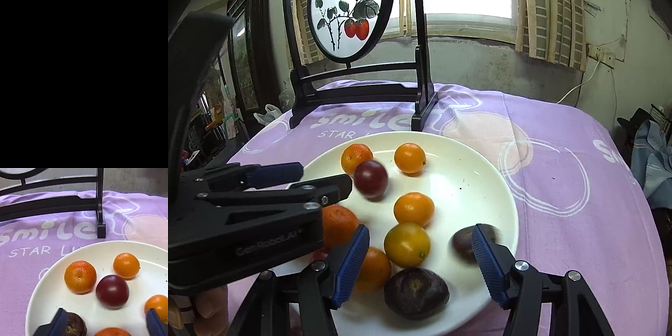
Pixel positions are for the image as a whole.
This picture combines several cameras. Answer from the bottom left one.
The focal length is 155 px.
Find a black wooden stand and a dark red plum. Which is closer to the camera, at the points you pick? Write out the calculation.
Black wooden stand: pixel (33, 208), depth ~ 31.1 cm
Dark red plum: pixel (112, 292), depth ~ 18.3 cm
Comparison: 18.3 < 31.1
Answer: dark red plum
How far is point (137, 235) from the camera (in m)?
0.309
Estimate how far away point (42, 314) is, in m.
0.172
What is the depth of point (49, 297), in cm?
19.1
